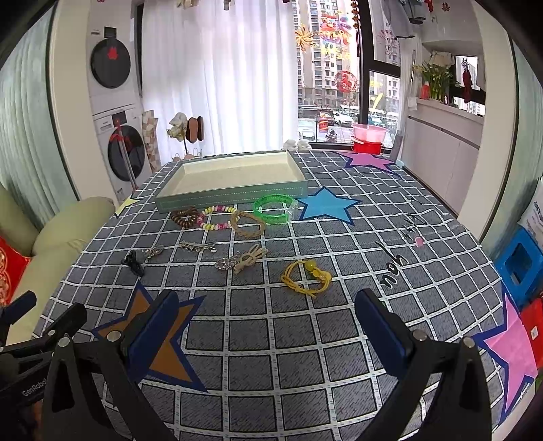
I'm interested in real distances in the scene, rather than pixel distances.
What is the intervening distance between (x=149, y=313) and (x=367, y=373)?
17.7 cm

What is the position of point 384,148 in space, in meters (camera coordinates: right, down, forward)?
(1.328, -0.933, 1.943)

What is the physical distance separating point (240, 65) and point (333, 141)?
1.25 m

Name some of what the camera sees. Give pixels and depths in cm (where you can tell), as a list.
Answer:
- green translucent bangle (273,209)
- tan braided bracelet (248,224)
- brown bead bracelet (185,217)
- silver hair clip (199,247): 28.2 cm
- pastel bead bracelet (217,219)
- bench (272,339): 17.6 cm

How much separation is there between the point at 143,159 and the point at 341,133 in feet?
6.70

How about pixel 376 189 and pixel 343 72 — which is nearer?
pixel 376 189

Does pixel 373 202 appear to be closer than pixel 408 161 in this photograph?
Yes

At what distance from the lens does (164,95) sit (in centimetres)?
161.6

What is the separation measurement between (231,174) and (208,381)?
43.9 cm

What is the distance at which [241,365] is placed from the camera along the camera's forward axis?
0.513 ft

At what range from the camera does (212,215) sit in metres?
0.35

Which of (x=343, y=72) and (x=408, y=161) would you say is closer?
(x=343, y=72)

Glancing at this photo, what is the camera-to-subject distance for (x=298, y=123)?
1.80 meters

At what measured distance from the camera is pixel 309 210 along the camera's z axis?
34.8 centimetres

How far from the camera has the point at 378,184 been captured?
16.53 inches

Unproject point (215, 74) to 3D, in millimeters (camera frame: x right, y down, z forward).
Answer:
(-468, -1470, 1504)

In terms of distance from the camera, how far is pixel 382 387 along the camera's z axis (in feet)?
0.40

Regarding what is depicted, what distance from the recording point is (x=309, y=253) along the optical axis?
264 millimetres
